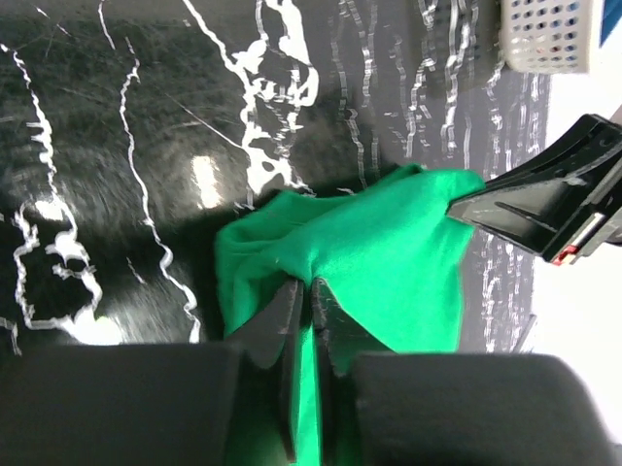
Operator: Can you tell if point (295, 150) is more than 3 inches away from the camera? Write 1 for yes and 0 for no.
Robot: 1
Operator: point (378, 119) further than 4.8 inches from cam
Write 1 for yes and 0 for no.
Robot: 1
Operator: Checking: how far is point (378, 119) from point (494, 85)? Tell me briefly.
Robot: About 9.1 inches, straight-line.
